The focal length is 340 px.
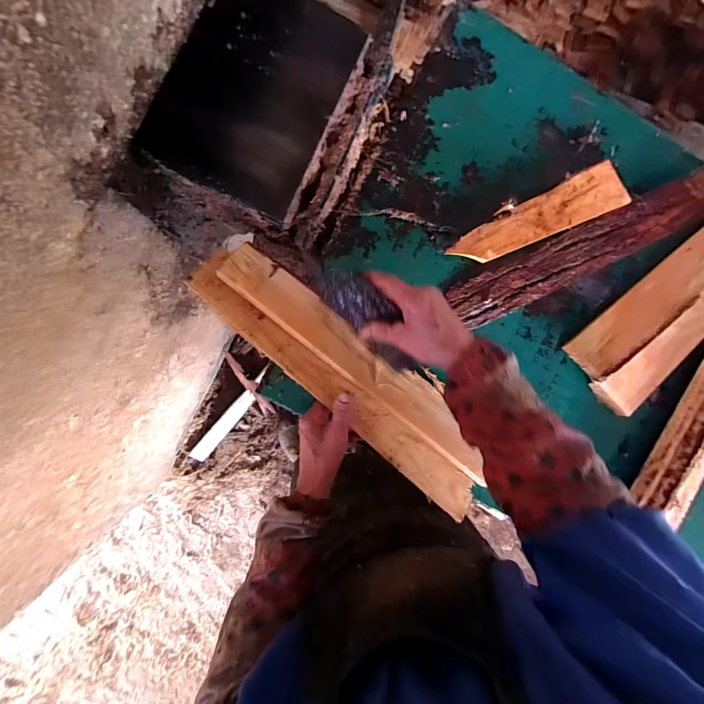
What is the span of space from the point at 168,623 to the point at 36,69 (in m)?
1.556

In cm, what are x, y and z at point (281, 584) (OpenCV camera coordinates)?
(-7.5, 24.9, 36.7)

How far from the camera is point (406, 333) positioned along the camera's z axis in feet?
1.234

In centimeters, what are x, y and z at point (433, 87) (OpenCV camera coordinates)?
(11.9, -38.8, 50.3)

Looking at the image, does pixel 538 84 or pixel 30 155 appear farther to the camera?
pixel 538 84

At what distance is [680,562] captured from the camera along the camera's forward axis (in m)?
0.271

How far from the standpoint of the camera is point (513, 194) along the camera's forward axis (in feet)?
1.685

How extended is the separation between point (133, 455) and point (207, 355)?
334mm

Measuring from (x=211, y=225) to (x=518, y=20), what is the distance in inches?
47.23

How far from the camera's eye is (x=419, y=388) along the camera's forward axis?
497 millimetres

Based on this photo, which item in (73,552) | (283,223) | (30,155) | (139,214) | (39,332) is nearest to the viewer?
(30,155)

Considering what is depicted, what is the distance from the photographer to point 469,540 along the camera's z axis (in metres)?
0.520

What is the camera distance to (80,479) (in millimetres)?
575

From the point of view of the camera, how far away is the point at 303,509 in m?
0.392

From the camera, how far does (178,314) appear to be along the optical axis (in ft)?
2.163

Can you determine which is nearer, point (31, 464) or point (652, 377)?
point (31, 464)

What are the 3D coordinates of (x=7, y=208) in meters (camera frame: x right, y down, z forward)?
(-0.267, -0.112, 0.266)

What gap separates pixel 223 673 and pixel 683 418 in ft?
2.251

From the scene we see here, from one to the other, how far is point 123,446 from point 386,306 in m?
0.626

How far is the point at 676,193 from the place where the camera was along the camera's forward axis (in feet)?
1.737

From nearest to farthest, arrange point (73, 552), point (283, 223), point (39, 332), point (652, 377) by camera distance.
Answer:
point (39, 332)
point (283, 223)
point (652, 377)
point (73, 552)

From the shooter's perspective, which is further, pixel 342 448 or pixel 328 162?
pixel 328 162

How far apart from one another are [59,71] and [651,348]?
75.1 cm
